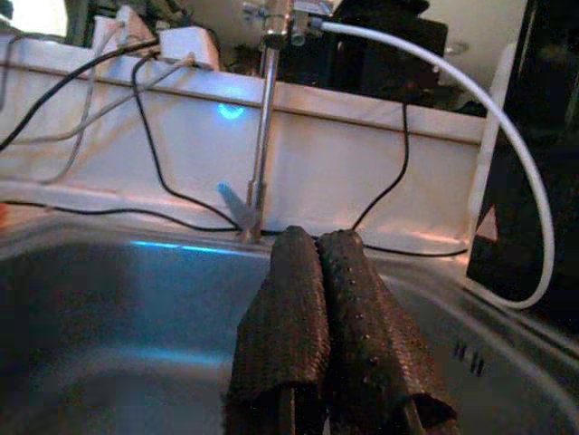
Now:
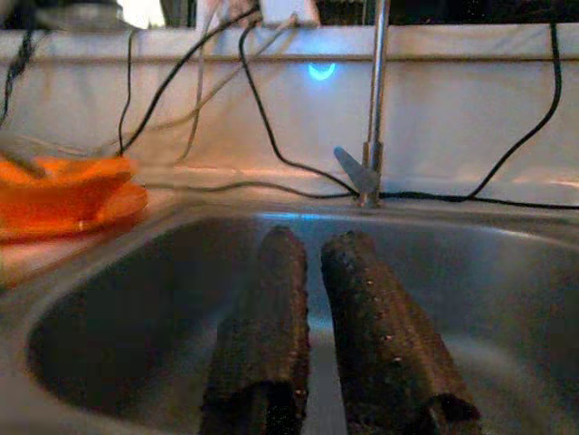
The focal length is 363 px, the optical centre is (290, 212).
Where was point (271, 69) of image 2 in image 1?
[166, 101]
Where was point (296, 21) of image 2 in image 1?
[193, 61]
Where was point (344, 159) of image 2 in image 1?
[227, 195]
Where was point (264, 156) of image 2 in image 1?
[151, 184]
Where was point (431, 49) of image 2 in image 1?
[313, 107]
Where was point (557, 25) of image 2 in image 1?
[408, 106]
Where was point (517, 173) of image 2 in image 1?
[379, 222]
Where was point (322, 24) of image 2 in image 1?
[221, 69]
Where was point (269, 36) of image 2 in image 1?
[165, 70]
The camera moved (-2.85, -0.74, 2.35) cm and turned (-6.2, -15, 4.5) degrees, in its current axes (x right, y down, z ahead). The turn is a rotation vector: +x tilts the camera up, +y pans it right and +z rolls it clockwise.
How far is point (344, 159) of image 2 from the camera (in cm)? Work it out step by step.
Same point in image 1: (227, 195)
Lens distortion: small
Without the rotation = (227, 195) rotated by (6.2, 15, -4.5) degrees = (320, 157)
Disparity in x = 320 − 344 = -24 px
Pixels from centre = 320 − 290 = 30 px
Depth = (focal length × move right − pixels from centre × move ahead) / disparity = (363 × (-2.85) − 30 × 2.35) / (-24) = (-1034.55 − 70.5) / (-24) = -1105.05 / (-24) = 46.0 cm
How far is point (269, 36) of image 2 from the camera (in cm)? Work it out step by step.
Same point in image 1: (165, 70)
Lens distortion: small
Without the rotation = (165, 70) rotated by (6.2, 15, -4.5) degrees = (249, 39)
Disparity in x = 249 − 269 = -20 px
Pixels from centre = 249 − 290 = -41 px
Depth = (focal length × move right − pixels from centre × move ahead) / disparity = (363 × (-2.85) − (-41) × 2.35) / (-20) = (-1034.55 − (-96.35)) / (-20) = -938.2 / (-20) = 46.9 cm
